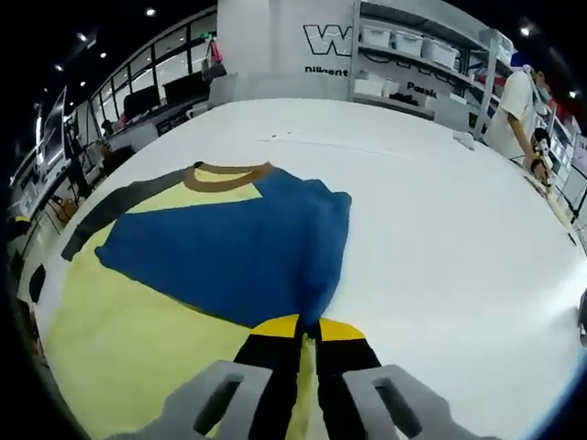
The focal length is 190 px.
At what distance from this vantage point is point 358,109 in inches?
24.13

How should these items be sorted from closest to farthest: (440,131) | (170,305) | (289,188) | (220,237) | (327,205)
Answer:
(170,305) → (220,237) → (327,205) → (289,188) → (440,131)

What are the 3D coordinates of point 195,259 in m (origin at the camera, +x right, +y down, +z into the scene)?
(-0.092, 0.026, 0.145)

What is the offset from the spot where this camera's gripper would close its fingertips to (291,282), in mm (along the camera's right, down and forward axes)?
(-20, -17, 7)

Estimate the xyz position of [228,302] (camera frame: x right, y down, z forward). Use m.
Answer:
(-0.054, 0.052, 0.125)

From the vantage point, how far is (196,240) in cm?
15.8

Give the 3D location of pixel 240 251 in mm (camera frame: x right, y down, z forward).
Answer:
(-52, 18, 153)

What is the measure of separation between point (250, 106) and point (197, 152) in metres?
0.47

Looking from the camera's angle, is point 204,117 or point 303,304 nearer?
point 303,304

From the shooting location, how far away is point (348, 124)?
43.7 cm

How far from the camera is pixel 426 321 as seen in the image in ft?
0.38

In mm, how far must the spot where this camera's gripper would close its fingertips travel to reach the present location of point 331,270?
28

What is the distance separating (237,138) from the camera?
36.0cm

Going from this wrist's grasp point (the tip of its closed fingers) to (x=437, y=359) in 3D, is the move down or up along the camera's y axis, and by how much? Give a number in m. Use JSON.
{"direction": "down", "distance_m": 0.041}

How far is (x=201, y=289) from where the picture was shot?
0.13 m

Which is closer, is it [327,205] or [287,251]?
[287,251]

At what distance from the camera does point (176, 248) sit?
151 mm

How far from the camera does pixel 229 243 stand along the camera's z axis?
158mm

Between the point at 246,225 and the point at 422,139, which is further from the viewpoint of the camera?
the point at 422,139

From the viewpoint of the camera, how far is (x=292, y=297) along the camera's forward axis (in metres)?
0.13

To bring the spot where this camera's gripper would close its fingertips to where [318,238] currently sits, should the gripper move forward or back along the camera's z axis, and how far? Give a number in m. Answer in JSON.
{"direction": "forward", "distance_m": 0.028}

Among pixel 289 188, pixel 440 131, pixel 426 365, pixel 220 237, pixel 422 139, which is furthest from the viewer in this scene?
pixel 440 131

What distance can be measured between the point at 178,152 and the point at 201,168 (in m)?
0.15

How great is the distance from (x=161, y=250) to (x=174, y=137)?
1.591 feet

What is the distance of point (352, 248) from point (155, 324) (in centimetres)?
18.1

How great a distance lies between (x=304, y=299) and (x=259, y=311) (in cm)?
3.3

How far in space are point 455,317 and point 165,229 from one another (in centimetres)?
28.6
